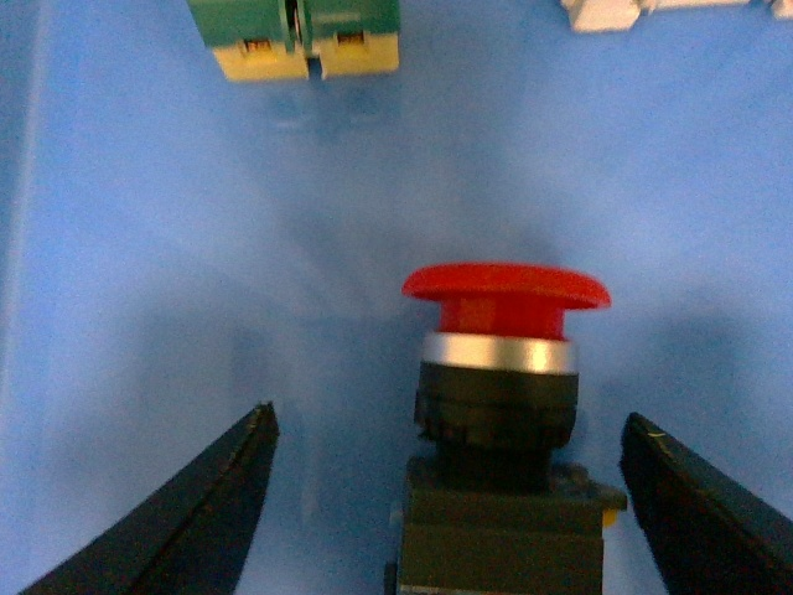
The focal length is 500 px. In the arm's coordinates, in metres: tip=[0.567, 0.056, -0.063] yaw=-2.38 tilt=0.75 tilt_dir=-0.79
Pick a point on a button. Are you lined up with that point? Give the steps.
Button: at (507, 288)
Going straight down, the gripper lands at: (439, 409)
Error right in the picture ≈ 0.010 m
Error up in the picture ≈ 0.019 m
Picture right, in the arm's axes = (cos(yaw), sin(yaw)) = (cos(-2.38), sin(-2.38)) = (-0.724, -0.690)
Picture up, in the arm's axes = (-sin(yaw), cos(yaw)) = (0.690, -0.724)
Move = error right * picture right + error up * picture up = 0.010 * (-0.724, -0.690) + 0.019 * (0.690, -0.724) = (0.006, -0.021) m
New position = tip + move = (0.567, 0.056) + (0.006, -0.021) = (0.573, 0.035) m
Length of the move = sqrt(0.006^2 + (-0.021)^2) = 0.022 m
Lined up (within 0.02 m)? 0.022 >= 0.02, so no
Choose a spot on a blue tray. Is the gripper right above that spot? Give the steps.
Blue tray: at (162, 247)
Going straight down, the gripper lands at: (439, 409)
Error right in the picture ≈ -0.066 m
Error up in the picture ≈ 0.038 m
Picture right, in the arm's axes = (cos(yaw), sin(yaw)) = (cos(-2.38), sin(-2.38)) = (-0.724, -0.690)
Picture up, in the arm's axes = (-sin(yaw), cos(yaw)) = (0.690, -0.724)
Move = error right * picture right + error up * picture up = -0.066 * (-0.724, -0.690) + 0.038 * (0.690, -0.724) = (0.074, 0.018) m
New position = tip + move = (0.567, 0.056) + (0.074, 0.018) = (0.641, 0.074) m
Length of the move = sqrt(0.074^2 + 0.018^2) = 0.076 m
Lined up (within 0.02 m)? 0.076 >= 0.02, so no
